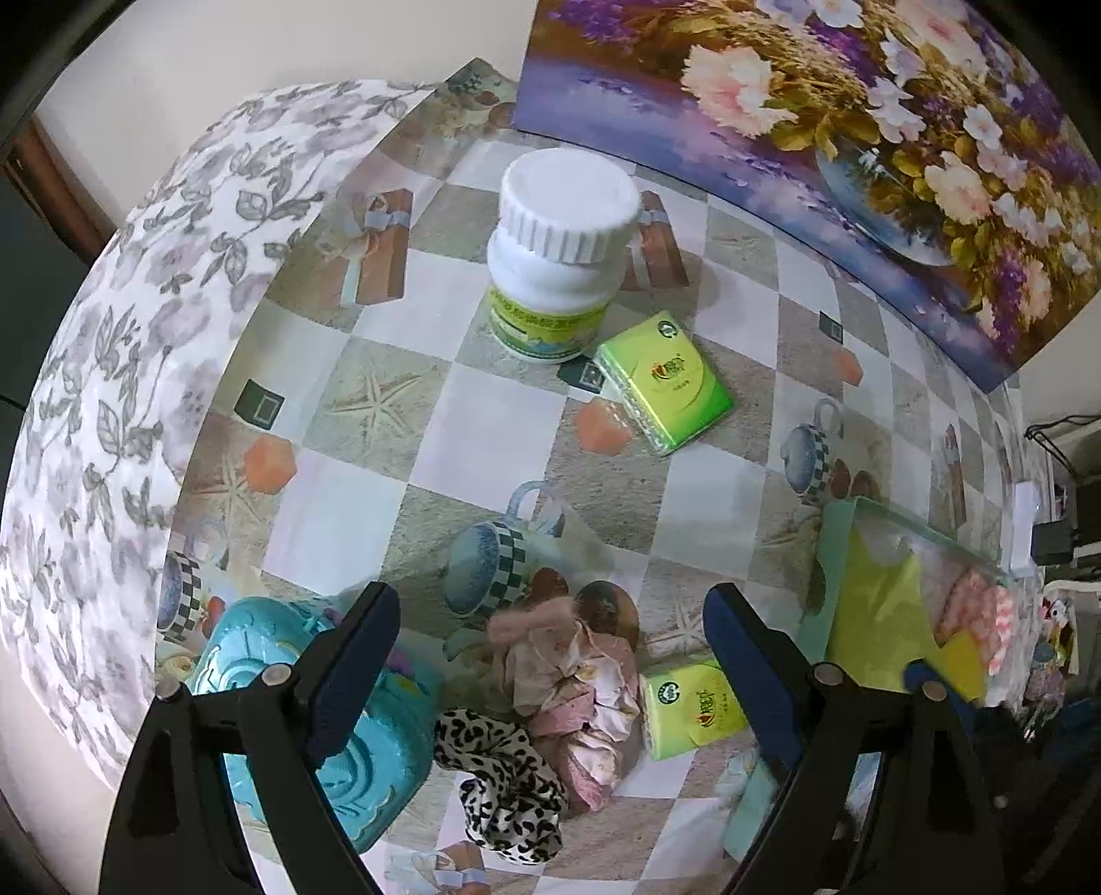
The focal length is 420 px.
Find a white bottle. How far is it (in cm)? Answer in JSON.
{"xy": [556, 256], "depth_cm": 13.2}
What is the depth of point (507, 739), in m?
0.158
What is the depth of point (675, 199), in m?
0.259
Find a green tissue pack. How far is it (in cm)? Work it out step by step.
Location: (674, 396)
Edge pixels: (627, 329), (700, 433)
Span in the image = √((700 − 627)² + (433 − 329)²) = 127 px
Real span ≈ 6.3 cm
Depth = focal length × real span / span in the image = 420 × 6.3 / 127 = 20.8 cm
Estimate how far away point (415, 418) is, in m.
0.202
